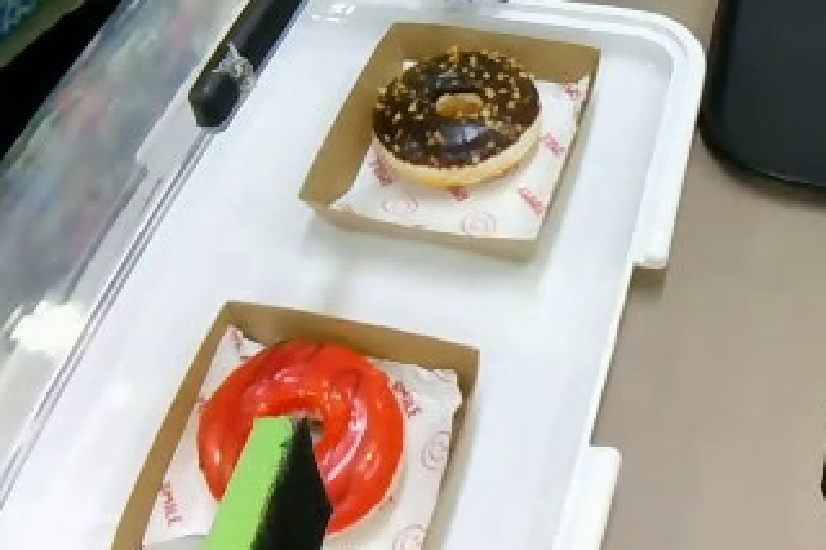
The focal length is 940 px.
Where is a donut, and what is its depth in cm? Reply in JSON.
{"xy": [458, 117], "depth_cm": 50.9}
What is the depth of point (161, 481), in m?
0.388
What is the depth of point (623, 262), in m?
0.467
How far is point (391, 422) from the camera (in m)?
0.393
